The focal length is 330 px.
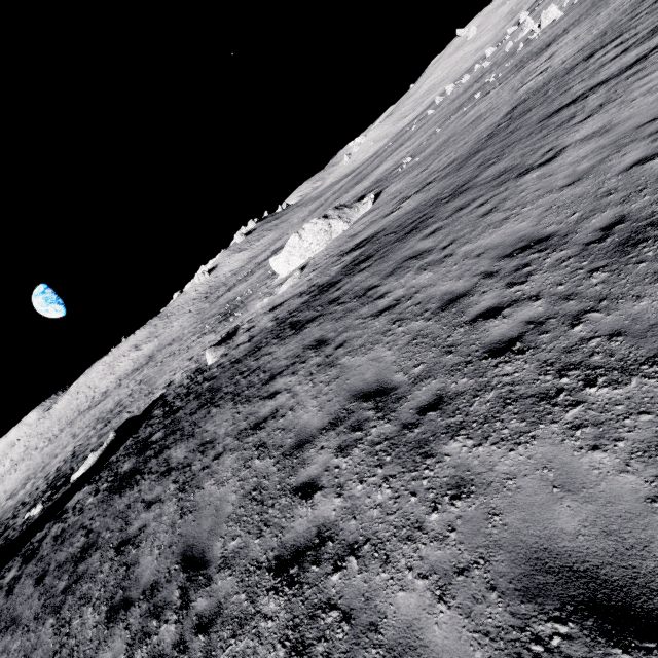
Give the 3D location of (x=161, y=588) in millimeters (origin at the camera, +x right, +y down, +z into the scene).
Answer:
(-2775, 4312, 5465)

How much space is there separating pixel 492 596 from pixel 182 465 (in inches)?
343

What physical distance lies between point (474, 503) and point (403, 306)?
5247mm

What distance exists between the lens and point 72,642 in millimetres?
5859

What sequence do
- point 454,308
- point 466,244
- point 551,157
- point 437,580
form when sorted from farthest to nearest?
1. point 551,157
2. point 466,244
3. point 454,308
4. point 437,580

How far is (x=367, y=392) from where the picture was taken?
6.14 meters

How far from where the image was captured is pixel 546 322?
14.9 feet

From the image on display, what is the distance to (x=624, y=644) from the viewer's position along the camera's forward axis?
2.02 metres

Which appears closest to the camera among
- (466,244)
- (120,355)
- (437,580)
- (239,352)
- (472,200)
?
(437,580)

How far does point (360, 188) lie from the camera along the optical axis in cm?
4141

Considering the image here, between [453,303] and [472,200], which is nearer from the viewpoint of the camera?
[453,303]

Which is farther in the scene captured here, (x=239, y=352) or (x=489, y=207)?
(x=239, y=352)

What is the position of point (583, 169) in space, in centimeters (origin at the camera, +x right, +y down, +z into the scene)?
(561, -353, 726)

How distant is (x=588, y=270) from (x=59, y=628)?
11461 millimetres

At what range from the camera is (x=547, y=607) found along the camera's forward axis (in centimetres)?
237

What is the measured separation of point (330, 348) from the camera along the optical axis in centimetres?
895

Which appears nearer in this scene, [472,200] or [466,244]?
[466,244]

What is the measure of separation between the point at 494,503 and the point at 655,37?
15.4m

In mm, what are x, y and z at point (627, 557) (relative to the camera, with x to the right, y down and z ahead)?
(2074, 1589, 2285)

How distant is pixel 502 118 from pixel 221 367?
1891 centimetres

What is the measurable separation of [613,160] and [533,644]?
835 centimetres

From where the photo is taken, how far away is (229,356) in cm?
1720

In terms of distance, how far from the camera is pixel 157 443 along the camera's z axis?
12.7 meters
